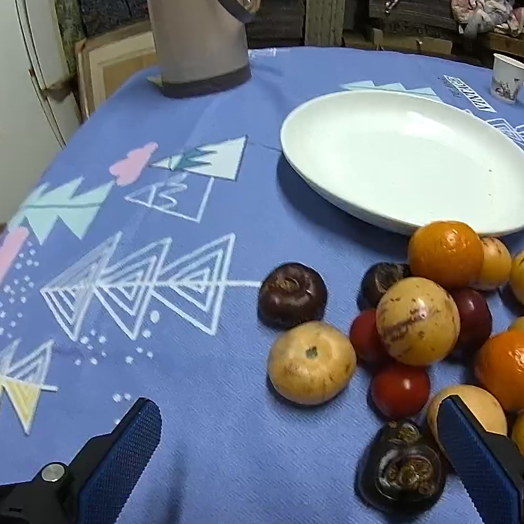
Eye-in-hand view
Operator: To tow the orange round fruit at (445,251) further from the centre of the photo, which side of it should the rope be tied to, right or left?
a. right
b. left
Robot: a.
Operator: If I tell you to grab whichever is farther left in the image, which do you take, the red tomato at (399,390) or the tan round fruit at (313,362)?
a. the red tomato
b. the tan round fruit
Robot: b.
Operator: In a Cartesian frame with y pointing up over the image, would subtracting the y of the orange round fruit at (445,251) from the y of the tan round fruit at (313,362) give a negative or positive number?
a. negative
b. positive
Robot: a.
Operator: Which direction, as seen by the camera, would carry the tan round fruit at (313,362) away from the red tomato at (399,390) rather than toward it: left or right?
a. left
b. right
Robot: a.
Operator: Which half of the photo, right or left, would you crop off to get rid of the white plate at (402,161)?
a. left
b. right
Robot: b.
